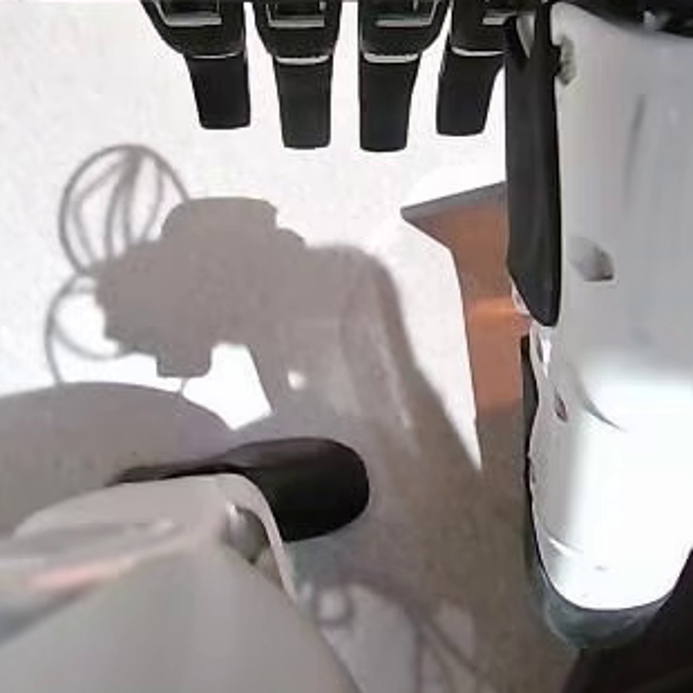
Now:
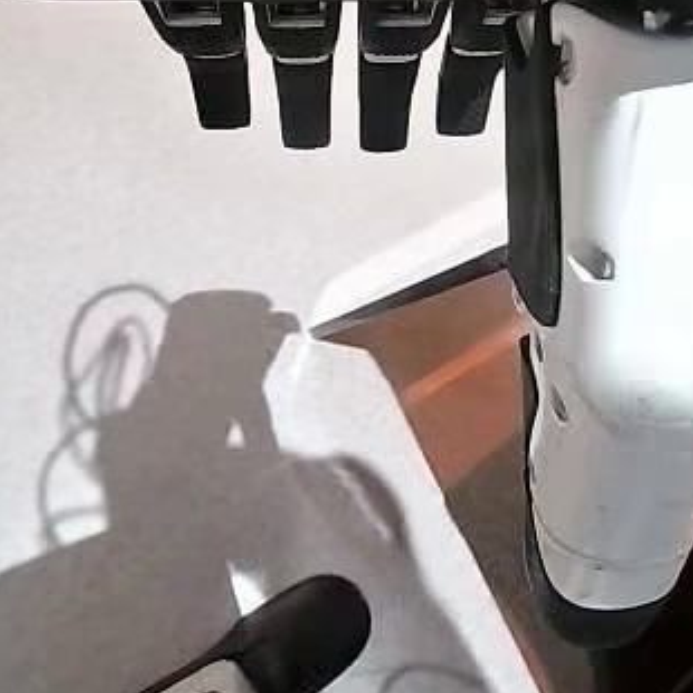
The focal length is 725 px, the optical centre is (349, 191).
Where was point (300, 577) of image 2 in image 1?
[310, 427]
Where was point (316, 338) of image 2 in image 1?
[405, 215]
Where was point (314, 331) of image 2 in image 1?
[405, 208]
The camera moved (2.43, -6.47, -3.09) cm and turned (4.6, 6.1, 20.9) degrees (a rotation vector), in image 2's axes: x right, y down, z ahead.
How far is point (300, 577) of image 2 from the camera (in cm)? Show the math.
Same point in image 1: (310, 427)
Lens distortion: small
Without the rotation = (310, 427) rotated by (-4.6, -6.1, -20.9) degrees = (332, 506)
Parallax in y = 506 - 577 = -71 px
Pixels from centre = 506 - 191 = 315 px
Depth = (focal length * move down - pixels from centre * move ahead) / parallax = (725 * (-6.47) - 315 * (-3.09)) / (-71) = (-4690.75 - (-973.35)) / (-71) = -3717.4 / (-71) = 52.4 cm
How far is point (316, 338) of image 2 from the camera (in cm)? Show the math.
Same point in image 1: (405, 215)
Lens distortion: small
Without the rotation = (405, 215) rotated by (-4.6, -6.1, -20.9) degrees = (345, 264)
Parallax in y = 264 - 338 = -74 px
Pixels from centre = 264 - 191 = 73 px
Depth = (focal length * move down - pixels from centre * move ahead) / parallax = (725 * (-6.47) - 73 * (-3.09)) / (-74) = (-4690.75 - (-225.57)) / (-74) = -4465.18 / (-74) = 60.3 cm
